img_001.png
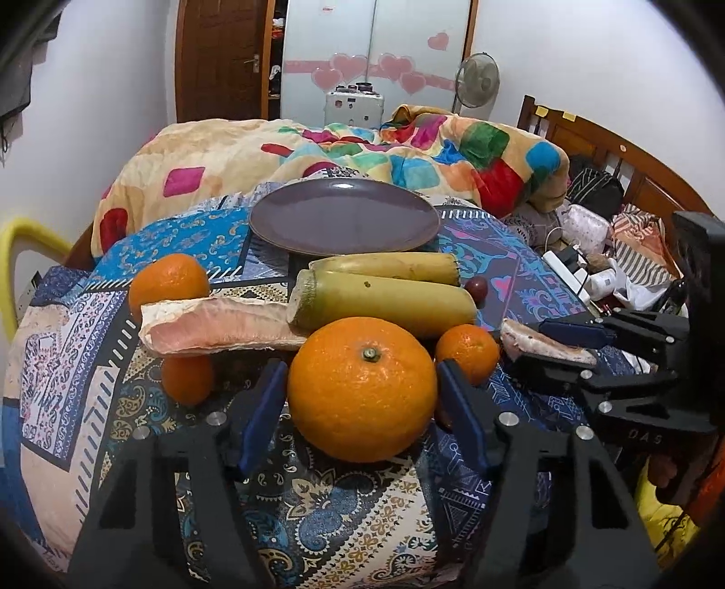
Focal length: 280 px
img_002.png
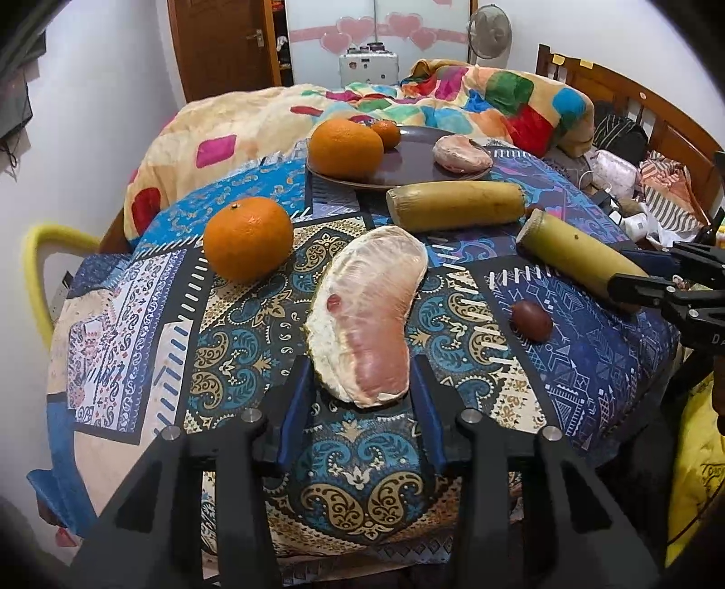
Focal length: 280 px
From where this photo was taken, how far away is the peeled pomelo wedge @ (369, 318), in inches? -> Approximately 4.9 inches
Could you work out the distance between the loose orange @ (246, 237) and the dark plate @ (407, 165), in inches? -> Approximately 7.5 inches
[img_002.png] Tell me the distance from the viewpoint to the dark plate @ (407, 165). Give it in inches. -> Approximately 10.5 inches
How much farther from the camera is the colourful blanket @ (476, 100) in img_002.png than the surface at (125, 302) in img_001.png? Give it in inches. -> 17.0 inches
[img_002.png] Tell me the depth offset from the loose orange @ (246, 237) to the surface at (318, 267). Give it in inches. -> Approximately 1.1 inches
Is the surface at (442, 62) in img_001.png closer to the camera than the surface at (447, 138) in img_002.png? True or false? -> False
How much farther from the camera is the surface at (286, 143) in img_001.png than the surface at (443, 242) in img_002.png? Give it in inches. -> 17.9 inches
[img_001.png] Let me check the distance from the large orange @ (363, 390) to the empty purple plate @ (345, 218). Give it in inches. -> Approximately 9.0 inches
